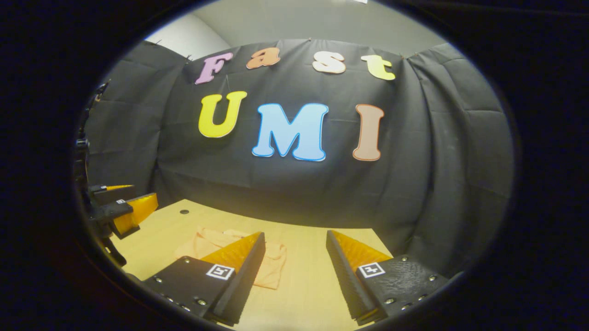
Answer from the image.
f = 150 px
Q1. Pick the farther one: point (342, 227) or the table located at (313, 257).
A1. Farther: point (342, 227)

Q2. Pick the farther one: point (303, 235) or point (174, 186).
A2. Farther: point (174, 186)

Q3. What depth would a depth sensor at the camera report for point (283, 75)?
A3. Estimated at 63.5 cm.

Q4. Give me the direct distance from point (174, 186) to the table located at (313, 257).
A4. I get 93.0 cm.

